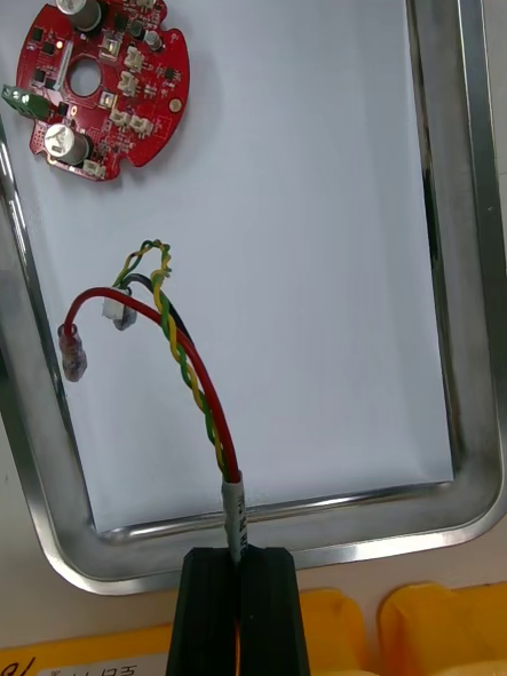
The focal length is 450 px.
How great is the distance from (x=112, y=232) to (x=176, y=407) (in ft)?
0.334

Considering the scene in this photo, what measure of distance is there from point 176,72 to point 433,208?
0.145 meters

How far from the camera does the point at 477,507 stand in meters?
0.242

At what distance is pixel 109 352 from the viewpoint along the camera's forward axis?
0.817 feet

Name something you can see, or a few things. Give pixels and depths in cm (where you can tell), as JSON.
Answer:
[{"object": "cable", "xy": [208, 384]}, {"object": "metal tray", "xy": [480, 320], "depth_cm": 22.3}]

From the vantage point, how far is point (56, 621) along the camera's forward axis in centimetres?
27.9

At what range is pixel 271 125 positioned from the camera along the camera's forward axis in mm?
230

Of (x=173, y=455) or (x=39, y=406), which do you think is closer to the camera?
(x=39, y=406)

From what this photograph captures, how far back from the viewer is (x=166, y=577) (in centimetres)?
24.3

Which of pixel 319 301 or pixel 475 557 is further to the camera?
pixel 475 557

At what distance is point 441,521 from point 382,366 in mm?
89

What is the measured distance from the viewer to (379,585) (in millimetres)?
278

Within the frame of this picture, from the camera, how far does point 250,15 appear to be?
8.73 inches

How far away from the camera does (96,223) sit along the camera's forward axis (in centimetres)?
23.8

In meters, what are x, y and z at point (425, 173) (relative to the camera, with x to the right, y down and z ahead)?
(0.089, -0.085, 0.235)

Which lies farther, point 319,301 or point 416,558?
point 416,558

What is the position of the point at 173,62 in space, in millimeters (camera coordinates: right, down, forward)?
(-38, -131, 212)

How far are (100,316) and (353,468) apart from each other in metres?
0.168
